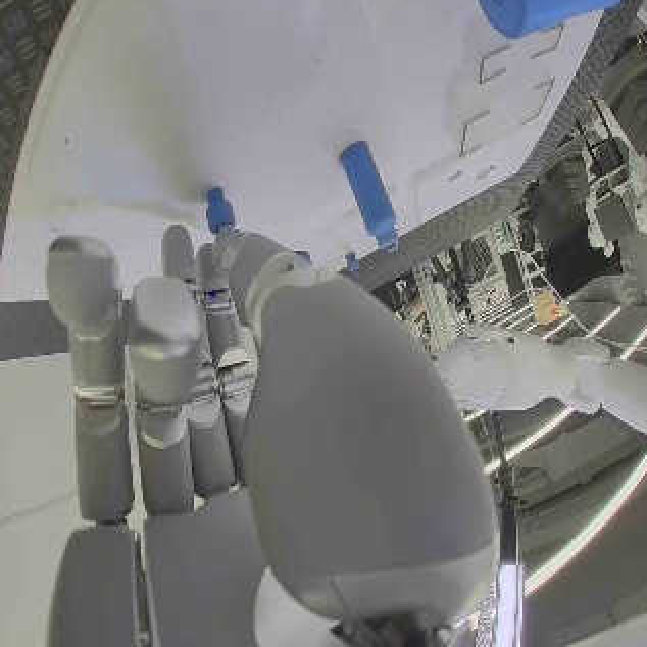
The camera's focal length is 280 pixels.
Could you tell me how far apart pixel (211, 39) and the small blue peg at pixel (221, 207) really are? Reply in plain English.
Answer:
0.061 m or so.
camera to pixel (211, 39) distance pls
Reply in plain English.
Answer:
It's 0.057 m away.
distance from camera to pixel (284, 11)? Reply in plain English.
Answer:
0.059 m or so.
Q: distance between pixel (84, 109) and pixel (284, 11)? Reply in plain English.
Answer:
My estimate is 0.064 m.
